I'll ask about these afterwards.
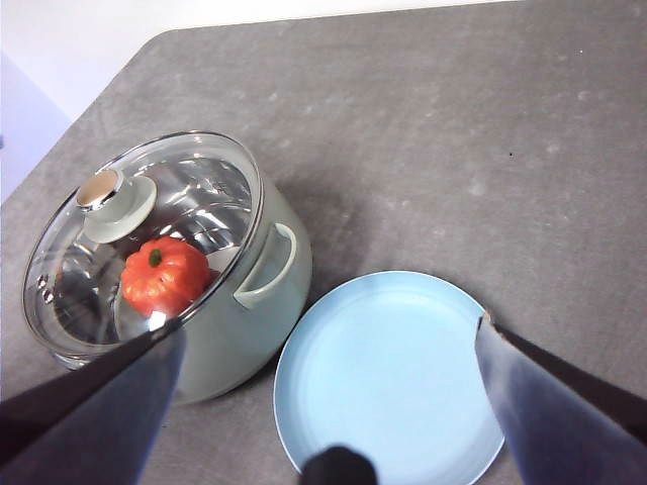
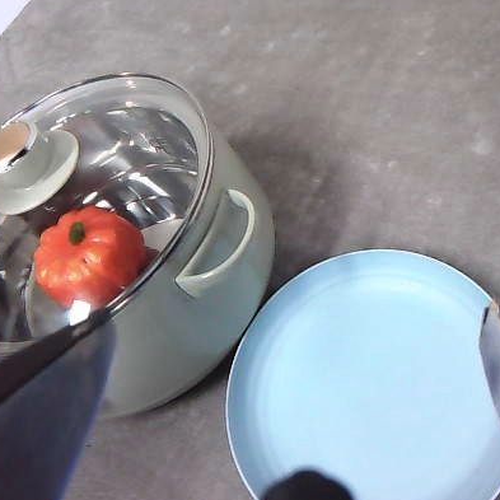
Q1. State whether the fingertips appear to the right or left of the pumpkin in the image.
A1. Right.

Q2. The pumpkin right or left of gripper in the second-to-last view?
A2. Left.

